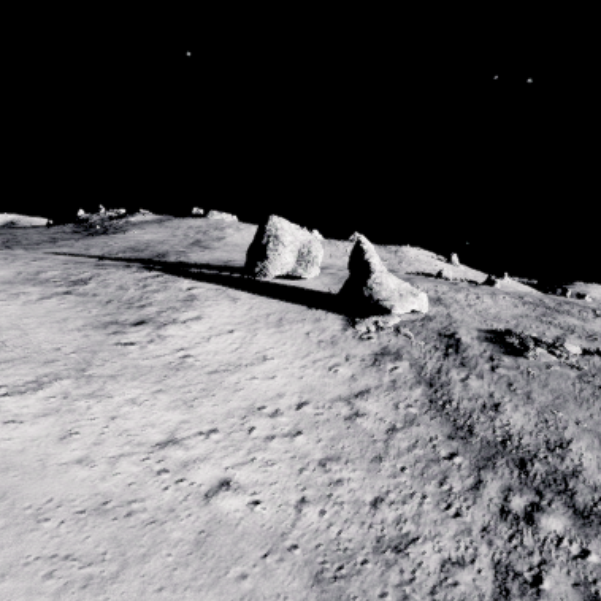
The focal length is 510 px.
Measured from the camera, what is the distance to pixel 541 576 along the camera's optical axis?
1762 cm

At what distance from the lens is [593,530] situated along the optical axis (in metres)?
20.3

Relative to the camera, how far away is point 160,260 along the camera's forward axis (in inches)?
2348

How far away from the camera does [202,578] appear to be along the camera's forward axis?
13998 mm

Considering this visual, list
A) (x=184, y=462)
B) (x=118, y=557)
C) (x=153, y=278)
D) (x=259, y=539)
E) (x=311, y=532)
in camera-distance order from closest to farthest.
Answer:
(x=118, y=557) → (x=259, y=539) → (x=311, y=532) → (x=184, y=462) → (x=153, y=278)

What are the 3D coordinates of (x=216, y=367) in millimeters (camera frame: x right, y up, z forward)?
(-4755, -3639, 27807)

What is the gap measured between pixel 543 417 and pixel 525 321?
17440 mm

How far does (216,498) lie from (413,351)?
20.6 meters

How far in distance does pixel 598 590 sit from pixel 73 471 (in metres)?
16.7

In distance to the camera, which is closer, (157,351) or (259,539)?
(259,539)

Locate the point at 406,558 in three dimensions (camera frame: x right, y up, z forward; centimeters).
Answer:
(319, -809, 1714)

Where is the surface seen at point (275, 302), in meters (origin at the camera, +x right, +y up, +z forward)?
(-2.30, -0.10, 41.63)

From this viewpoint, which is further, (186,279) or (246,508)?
(186,279)

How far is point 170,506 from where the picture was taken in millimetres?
16441

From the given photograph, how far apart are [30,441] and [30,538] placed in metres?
4.75

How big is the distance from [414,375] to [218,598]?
805 inches

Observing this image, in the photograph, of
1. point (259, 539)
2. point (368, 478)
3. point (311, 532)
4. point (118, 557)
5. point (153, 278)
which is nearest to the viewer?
point (118, 557)

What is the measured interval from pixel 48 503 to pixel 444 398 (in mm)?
21080

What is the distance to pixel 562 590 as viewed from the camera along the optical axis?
17138 millimetres

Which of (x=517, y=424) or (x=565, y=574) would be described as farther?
(x=517, y=424)

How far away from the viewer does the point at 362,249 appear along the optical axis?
1637 inches

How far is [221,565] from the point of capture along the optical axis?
14.7m

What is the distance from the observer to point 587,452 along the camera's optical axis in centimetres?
2571
